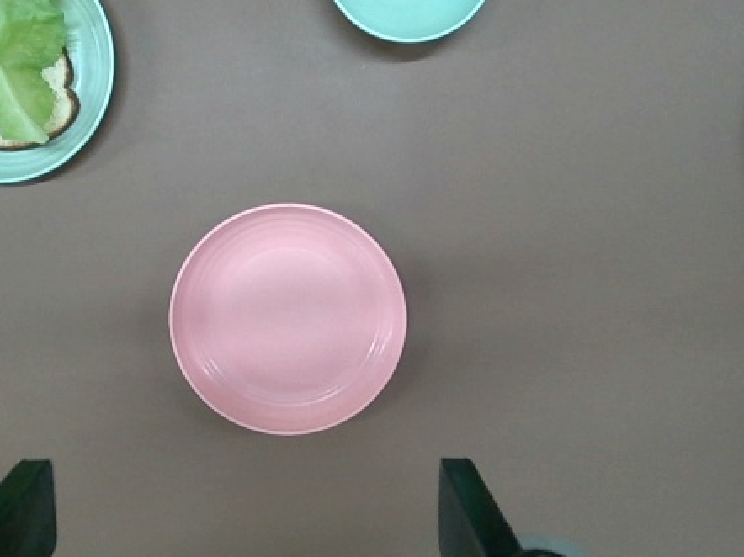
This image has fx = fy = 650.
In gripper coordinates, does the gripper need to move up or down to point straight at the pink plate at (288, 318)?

down

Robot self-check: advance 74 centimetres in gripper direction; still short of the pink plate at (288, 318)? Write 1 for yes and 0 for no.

0

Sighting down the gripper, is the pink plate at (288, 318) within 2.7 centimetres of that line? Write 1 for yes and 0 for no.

0

